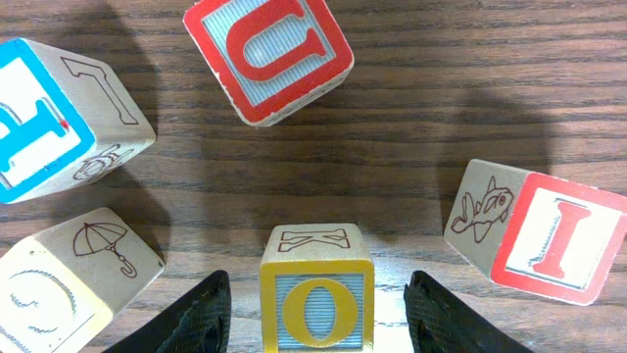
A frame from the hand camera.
For an arm entering from the left edge of the camera's view, which of the yellow-faced cube at (316, 273) or the umbrella cube at (79, 269) is first in line?
[a] the umbrella cube
[b] the yellow-faced cube
[a]
Is the yellow-faced cube at (316, 273) the wrong answer to 'which is more to the right in this image, the yellow-faced cube at (316, 273) or the umbrella cube at (79, 269)?'
[a] no
[b] yes
[a]
